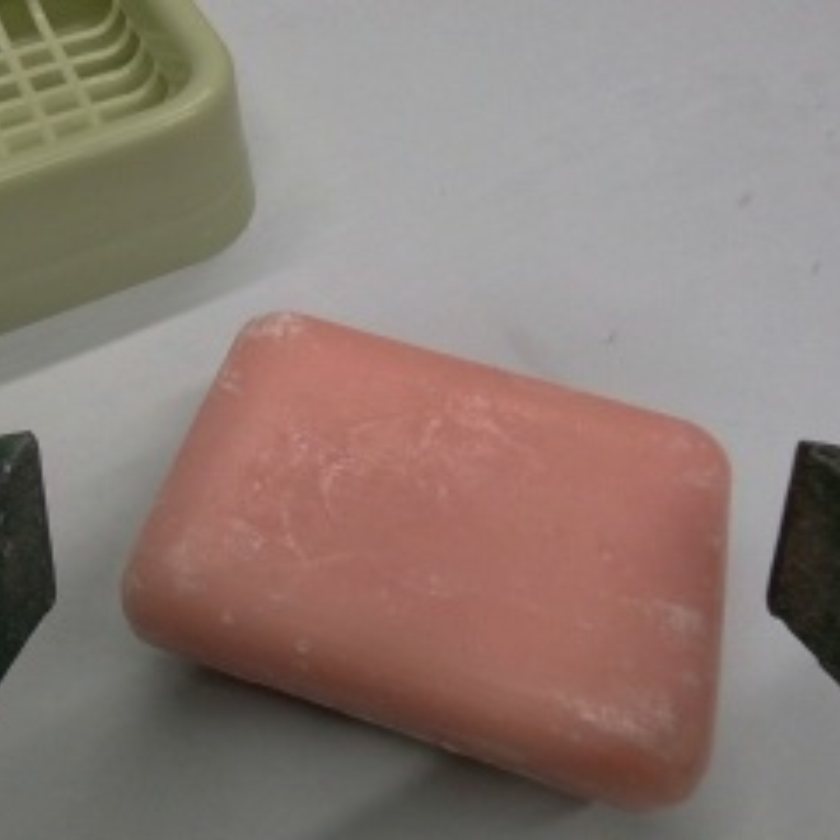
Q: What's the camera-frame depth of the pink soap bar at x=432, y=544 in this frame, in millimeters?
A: 99 mm.
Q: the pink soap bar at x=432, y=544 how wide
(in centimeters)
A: 5.2 cm.
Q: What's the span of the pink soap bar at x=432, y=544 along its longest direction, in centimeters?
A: 7.3 cm.
